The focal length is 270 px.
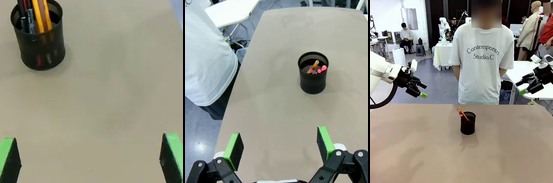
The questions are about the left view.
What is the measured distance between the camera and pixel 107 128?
41.7cm

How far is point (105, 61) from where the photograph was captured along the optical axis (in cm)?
47.8

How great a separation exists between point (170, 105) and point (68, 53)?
0.203 m

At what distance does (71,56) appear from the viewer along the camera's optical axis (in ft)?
1.572

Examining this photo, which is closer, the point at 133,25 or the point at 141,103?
the point at 141,103

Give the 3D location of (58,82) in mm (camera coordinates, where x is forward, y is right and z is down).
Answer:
(453, -56, -15)

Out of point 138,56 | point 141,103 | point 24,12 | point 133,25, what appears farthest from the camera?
point 133,25

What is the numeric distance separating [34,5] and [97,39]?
150mm

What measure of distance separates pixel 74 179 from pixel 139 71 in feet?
0.716

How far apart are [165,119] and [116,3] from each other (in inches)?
10.85

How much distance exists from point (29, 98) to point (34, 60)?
64 millimetres

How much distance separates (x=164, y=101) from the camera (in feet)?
1.454

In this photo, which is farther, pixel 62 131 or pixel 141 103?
pixel 141 103

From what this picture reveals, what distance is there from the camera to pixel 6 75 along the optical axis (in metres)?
0.454

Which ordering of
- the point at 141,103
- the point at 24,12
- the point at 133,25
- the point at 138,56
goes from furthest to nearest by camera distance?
the point at 133,25
the point at 138,56
the point at 141,103
the point at 24,12

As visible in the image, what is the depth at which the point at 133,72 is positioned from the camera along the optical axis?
468 millimetres

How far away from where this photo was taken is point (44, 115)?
0.423m

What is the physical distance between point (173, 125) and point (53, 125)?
7.56 inches

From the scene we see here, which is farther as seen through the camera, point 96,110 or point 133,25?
point 133,25

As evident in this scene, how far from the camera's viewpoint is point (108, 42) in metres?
0.499

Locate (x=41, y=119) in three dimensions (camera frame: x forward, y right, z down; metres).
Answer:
(0.419, -0.079, 0.045)

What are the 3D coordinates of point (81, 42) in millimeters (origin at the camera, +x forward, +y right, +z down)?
(497, -19, -92)

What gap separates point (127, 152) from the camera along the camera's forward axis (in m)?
0.399
